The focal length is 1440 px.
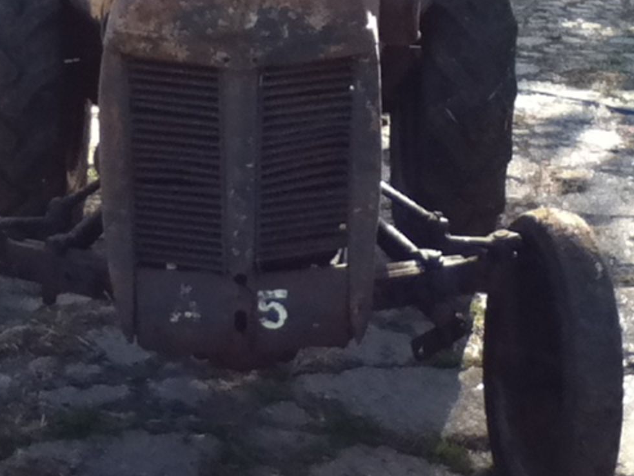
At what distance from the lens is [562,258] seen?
3.31 metres

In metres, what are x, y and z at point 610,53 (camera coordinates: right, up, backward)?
(1.58, 0.99, -7.82)

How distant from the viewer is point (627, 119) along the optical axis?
6.64m

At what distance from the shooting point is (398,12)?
144 inches

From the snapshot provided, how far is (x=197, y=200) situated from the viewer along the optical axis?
3181mm

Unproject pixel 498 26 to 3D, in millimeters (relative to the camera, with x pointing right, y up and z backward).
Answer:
(508, 595, -4069)

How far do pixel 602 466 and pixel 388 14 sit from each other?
1.24 metres

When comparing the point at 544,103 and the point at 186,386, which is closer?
the point at 186,386

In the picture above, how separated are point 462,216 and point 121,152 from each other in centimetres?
137

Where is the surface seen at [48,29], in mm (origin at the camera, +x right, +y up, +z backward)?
(-762, 591, -4060)

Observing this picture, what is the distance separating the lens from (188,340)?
3.16 m

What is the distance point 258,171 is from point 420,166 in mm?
1156

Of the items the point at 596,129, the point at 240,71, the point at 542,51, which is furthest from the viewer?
the point at 542,51

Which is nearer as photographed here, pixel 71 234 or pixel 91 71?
pixel 71 234

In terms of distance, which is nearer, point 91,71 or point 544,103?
point 91,71

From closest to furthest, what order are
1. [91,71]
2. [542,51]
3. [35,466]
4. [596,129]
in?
[35,466], [91,71], [596,129], [542,51]

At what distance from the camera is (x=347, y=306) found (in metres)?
3.23

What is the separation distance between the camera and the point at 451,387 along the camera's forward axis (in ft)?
13.8

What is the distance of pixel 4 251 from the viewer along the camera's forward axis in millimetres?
3437

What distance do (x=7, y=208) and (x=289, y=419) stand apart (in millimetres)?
1094

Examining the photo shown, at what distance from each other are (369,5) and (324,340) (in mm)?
757

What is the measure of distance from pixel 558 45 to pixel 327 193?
5.00 meters

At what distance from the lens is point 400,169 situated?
4.53 metres
